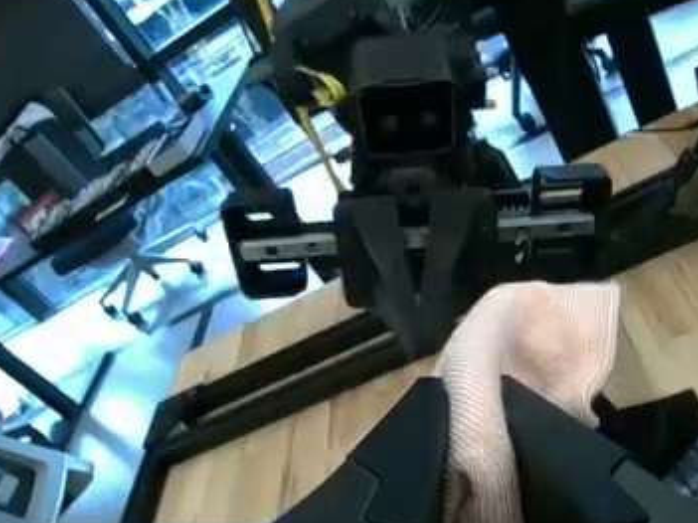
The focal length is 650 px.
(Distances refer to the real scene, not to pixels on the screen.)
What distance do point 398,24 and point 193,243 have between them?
3350 mm

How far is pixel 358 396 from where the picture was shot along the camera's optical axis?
55.2 centimetres

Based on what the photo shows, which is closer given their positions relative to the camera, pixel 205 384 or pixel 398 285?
pixel 398 285

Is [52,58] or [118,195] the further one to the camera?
[52,58]

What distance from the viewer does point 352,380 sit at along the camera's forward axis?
1.853 feet

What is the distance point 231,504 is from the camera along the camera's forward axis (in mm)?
541

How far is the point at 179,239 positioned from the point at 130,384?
0.895 metres

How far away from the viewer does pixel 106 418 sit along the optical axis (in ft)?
9.306

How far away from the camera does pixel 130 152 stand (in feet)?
7.029

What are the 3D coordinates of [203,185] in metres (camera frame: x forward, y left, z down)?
(3.466, 0.754, -0.389)

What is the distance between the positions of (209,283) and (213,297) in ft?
0.576

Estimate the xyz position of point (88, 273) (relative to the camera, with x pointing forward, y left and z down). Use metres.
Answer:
(3.530, 1.383, 0.070)

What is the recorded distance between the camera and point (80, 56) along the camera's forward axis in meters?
3.238

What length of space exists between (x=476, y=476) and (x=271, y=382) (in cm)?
56.4

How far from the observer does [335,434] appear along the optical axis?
53.5 centimetres

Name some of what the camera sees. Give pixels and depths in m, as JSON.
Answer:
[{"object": "bunched cloth", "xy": [478, 462], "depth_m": 0.081}]

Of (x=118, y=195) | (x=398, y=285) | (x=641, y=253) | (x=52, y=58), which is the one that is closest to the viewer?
(x=398, y=285)

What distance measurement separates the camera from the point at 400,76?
286 mm
